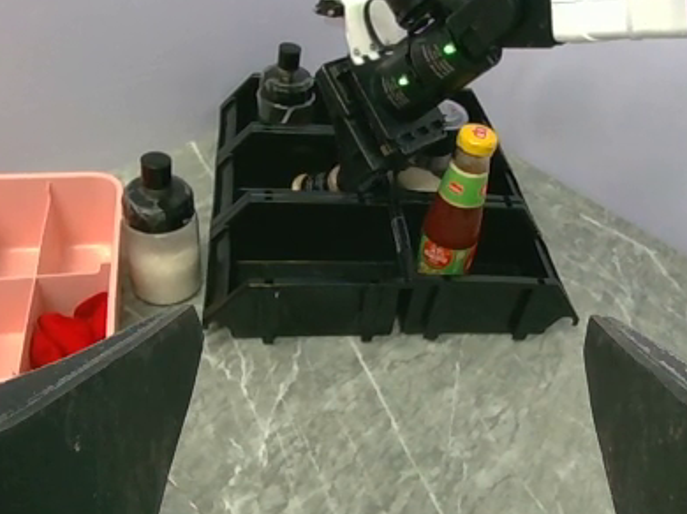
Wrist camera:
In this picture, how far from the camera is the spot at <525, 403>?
60.6 centimetres
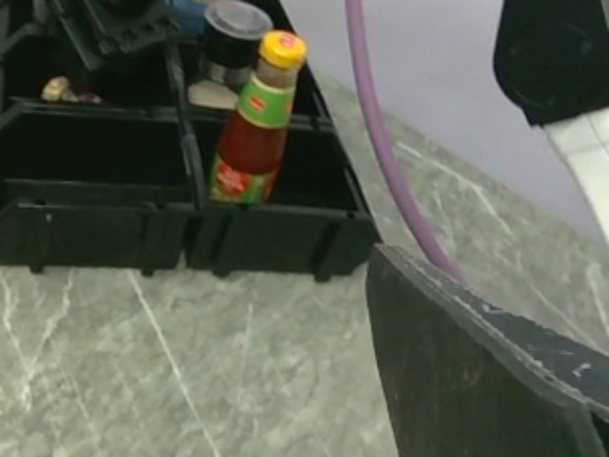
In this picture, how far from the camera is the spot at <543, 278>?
77.6 centimetres
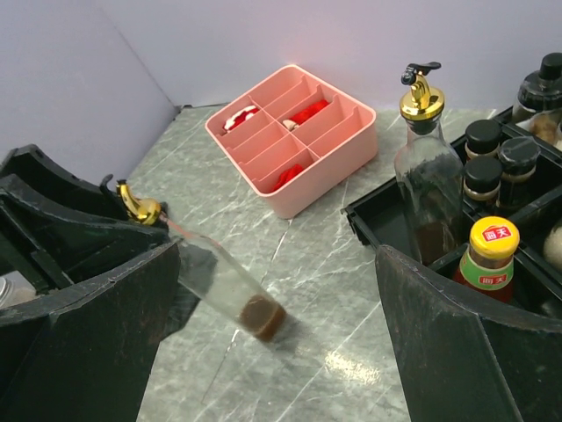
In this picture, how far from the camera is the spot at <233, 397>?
45.9 centimetres
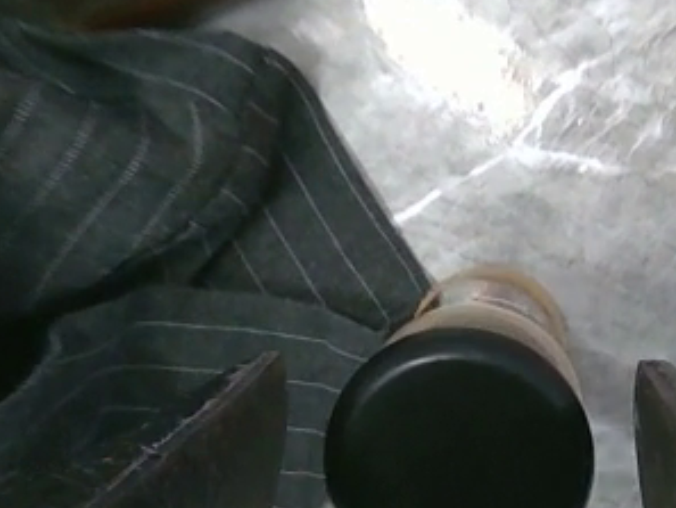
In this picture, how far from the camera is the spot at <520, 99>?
22.7 centimetres
